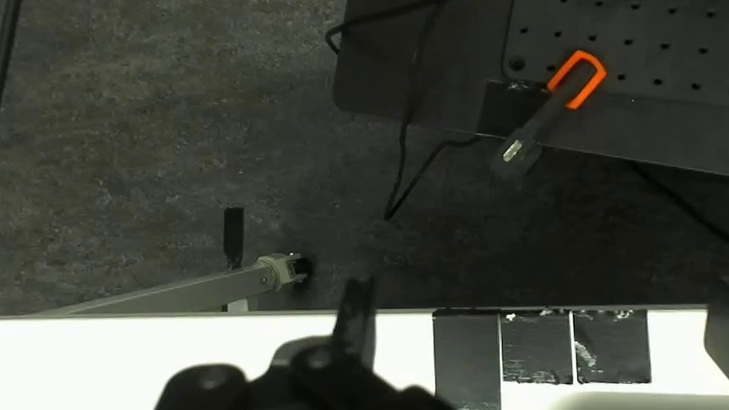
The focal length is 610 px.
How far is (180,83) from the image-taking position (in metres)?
1.53

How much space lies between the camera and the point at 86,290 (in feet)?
5.36

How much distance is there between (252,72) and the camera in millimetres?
1464

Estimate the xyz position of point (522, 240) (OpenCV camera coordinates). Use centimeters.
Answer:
(32.4, 7.3, 123.6)

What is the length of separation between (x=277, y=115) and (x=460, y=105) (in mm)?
994

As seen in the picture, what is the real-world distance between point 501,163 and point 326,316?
0.18 metres

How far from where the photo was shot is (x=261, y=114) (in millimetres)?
1456

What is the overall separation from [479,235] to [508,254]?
73 mm

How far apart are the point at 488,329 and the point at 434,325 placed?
0.04 metres

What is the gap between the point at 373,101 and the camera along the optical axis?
1.705 feet

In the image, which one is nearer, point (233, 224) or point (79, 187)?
point (233, 224)

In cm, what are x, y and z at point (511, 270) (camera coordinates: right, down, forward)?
(30.4, 13.6, 124.2)

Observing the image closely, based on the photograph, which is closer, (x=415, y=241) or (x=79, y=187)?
(x=415, y=241)

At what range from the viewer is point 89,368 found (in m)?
0.57

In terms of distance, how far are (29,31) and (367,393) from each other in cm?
187.6

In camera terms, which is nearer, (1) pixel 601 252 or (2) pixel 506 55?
(2) pixel 506 55

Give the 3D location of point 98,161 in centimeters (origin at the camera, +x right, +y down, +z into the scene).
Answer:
(-66.7, -10.7, 161.9)

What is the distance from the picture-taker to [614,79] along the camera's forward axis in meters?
0.45

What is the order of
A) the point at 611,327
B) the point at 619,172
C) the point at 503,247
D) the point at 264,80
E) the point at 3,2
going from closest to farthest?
the point at 611,327 → the point at 619,172 → the point at 503,247 → the point at 264,80 → the point at 3,2

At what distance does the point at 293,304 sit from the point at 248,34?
0.64 m

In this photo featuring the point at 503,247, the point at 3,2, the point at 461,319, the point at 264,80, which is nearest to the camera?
the point at 461,319

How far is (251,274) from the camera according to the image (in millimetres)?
1222

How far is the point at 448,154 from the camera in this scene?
1.29 m
